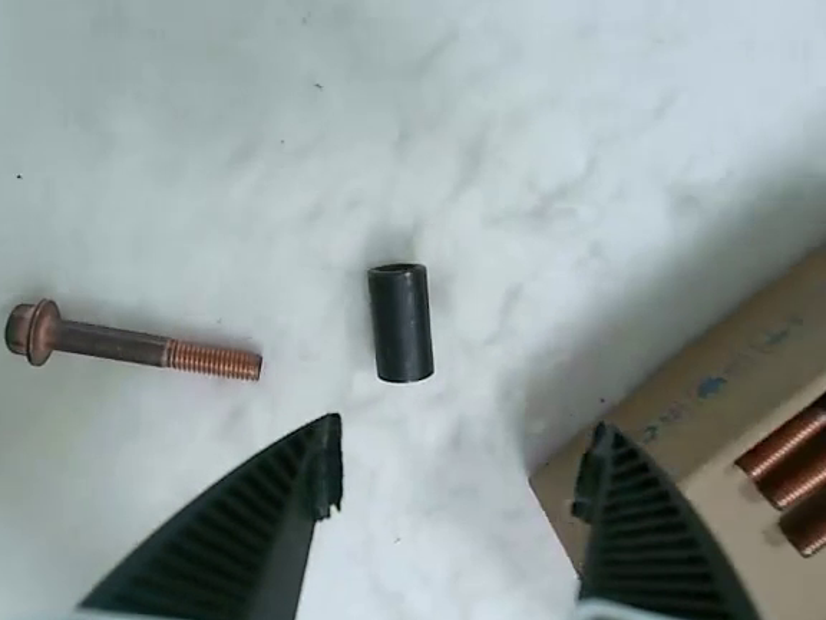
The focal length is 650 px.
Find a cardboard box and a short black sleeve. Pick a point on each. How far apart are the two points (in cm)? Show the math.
Cardboard box: at (690, 411), depth ~ 18.5 cm
Short black sleeve: at (399, 322), depth ~ 18.9 cm
Difference in the image plane ~ 8.6 cm
Depth difference = 18.9 - 18.5 = 0.4 cm
Straight-line distance = sqrt(difference in the image plane**2 + depth difference**2) = sqrt(8.6**2 + 0.4**2) = 8.6 cm
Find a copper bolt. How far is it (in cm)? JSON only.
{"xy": [131, 343], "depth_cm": 19.4}
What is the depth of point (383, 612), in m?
0.230
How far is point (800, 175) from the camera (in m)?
0.195
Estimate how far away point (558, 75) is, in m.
0.186
